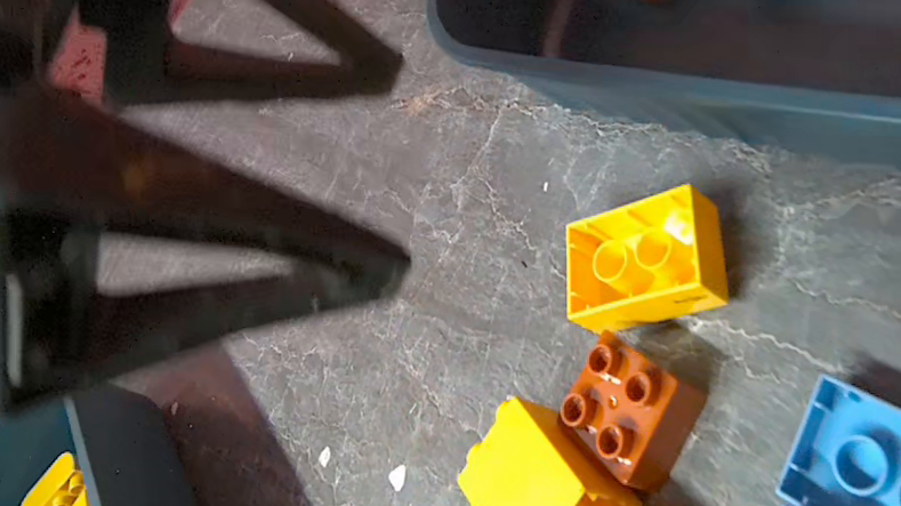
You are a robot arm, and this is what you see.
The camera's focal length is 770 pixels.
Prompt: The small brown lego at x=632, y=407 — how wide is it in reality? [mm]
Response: I'd say 36 millimetres.

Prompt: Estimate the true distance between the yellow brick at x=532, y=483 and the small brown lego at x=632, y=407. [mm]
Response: About 36 millimetres, straight-line.

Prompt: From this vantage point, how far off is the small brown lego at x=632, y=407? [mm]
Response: It's 227 millimetres away.

